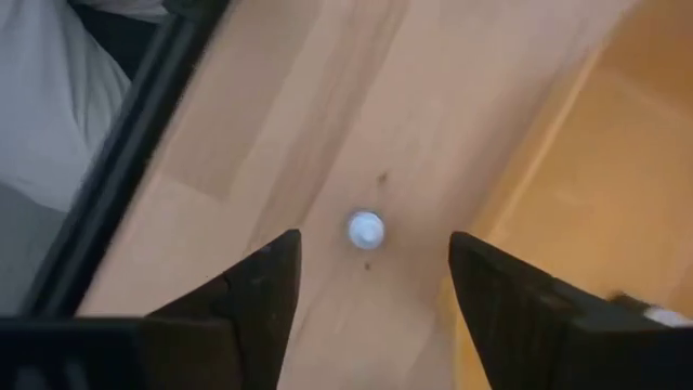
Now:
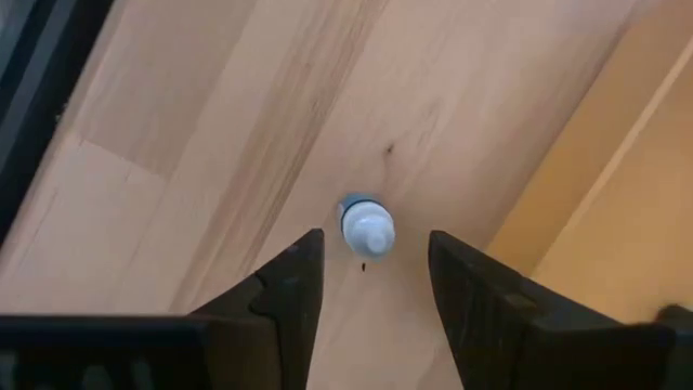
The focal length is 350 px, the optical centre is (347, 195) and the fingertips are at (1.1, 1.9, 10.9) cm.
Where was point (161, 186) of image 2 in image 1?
[217, 207]
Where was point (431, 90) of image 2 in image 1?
[411, 134]
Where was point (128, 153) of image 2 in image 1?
[194, 183]
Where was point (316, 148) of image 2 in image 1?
[331, 176]
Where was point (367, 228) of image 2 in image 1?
[364, 230]
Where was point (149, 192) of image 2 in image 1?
[209, 212]
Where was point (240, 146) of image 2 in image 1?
[274, 177]
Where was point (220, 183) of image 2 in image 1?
[259, 204]
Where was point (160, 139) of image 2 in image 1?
[217, 173]
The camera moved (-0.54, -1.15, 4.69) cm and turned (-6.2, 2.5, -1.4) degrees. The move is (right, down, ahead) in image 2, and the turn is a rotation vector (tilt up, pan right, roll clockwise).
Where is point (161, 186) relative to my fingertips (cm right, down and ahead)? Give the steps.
In image 1: (217, 207)
Lens distortion: small
With the camera's turn undone = (217, 207) rotated by (6.2, -2.5, 1.4) degrees = (199, 166)
Disparity in x = 199 - 161 = 38 px
Pixels from centre = 199 - 347 = -148 px
Depth = (focal length × move right - pixels from centre × move ahead) / disparity = (350 × (-0.54) - (-148) × 4.69) / 38 = (-189 - (-694.12)) / 38 = 505.12 / 38 = 13.3 cm
Right of the camera = (x - centre x) × depth / focal length = (161 - 347) × 13.3 / 350 = -7.1 cm
Down from the camera = (y - centre y) × depth / focal length = (186 - 195) × 13.3 / 350 = -0.3 cm
From the fingertips = (right, down, depth) - fingertips = (-7.1, -0.3, 13.3) - (1.1, 1.9, 10.9) = (-8.2, -2.2, 2.4) cm
Between the fingers? no
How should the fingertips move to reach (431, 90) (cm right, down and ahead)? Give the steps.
In image 1: (411, 134)
Lens distortion: small
With the camera's turn undone = (411, 134) rotated by (6.2, -2.5, 1.4) degrees = (399, 96)
Disparity in x = 399 - 431 = -32 px
Pixels from centre = 399 - 347 = 52 px
Depth = (focal length × move right - pixels from centre × move ahead) / disparity = (350 × (-0.54) - 52 × 4.69) / (-32) = (-189 - 243.88) / (-32) = -432.88 / (-32) = 13.5 cm
Right of the camera = (x - centre x) × depth / focal length = (431 - 347) × 13.5 / 350 = 3.2 cm
Down from the camera = (y - centre y) × depth / focal length = (90 - 195) × 13.5 / 350 = -4.0 cm
From the fingertips = (right, down, depth) - fingertips = (3.2, -4.0, 13.5) - (1.1, 1.9, 10.9) = (2.1, -5.9, 2.6) cm
Between the fingers? no
